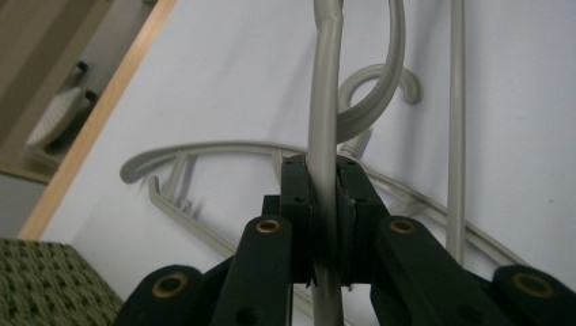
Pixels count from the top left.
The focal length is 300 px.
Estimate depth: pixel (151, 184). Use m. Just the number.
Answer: 0.285
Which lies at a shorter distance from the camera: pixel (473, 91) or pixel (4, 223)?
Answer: pixel (473, 91)
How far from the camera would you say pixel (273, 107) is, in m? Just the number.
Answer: 0.270
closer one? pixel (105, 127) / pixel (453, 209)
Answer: pixel (453, 209)
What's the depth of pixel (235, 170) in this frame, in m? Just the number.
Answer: 0.263
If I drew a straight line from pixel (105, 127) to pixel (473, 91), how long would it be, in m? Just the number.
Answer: 0.408
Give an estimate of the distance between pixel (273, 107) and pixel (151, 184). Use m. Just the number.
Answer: 0.140
